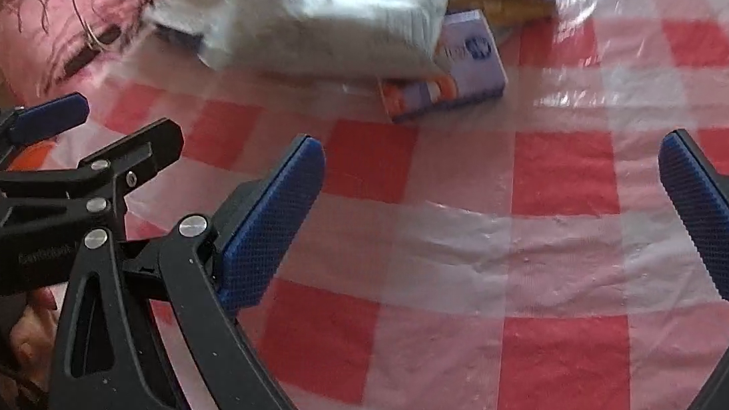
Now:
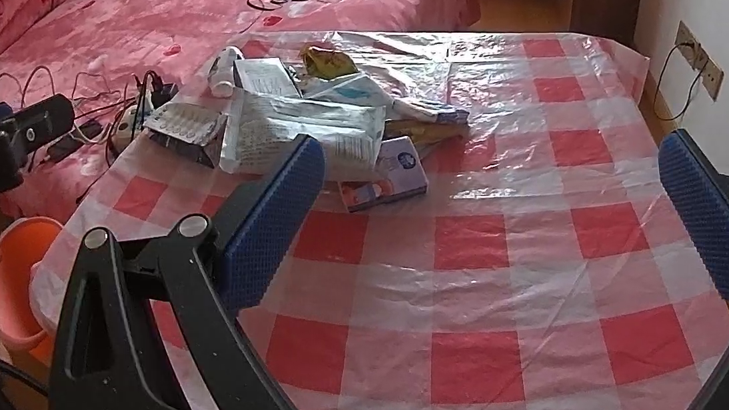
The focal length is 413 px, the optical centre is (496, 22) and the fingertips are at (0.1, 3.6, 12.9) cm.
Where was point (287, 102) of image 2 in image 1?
out of view
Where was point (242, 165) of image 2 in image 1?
[241, 56]
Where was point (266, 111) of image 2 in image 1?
out of view
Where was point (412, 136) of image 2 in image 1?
[486, 14]
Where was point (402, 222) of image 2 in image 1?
[468, 139]
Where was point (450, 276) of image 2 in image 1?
[535, 225]
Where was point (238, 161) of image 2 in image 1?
[234, 51]
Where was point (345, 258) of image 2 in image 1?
[383, 194]
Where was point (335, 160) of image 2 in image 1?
[372, 47]
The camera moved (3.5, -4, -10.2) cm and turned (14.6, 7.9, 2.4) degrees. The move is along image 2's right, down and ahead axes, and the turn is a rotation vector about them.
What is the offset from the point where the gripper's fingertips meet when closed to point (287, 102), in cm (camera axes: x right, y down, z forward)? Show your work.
Same point in image 1: out of view, so can't triangulate
Estimated depth ≈ 31.8 cm
Right of the camera ≈ -18.0 cm
Down from the camera ≈ 6.9 cm
Offset = (right, down, depth) - fingertips = (-18.0, 6.9, 31.8) - (0.1, 3.6, 12.9) = (-18.1, 3.3, 18.9) cm
Is that point where the fingertips would close? no
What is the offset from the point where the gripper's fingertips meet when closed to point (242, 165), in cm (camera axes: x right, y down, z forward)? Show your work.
Same point in image 1: (241, 56)
Lens distortion: too large to triangulate
Estimated depth ≈ 25.0 cm
Right of the camera ≈ -18.8 cm
Down from the camera ≈ 10.5 cm
Offset = (right, down, depth) - fingertips = (-18.8, 10.5, 25.0) - (0.1, 3.6, 12.9) = (-18.9, 6.9, 12.1) cm
Is that point where the fingertips would close? no
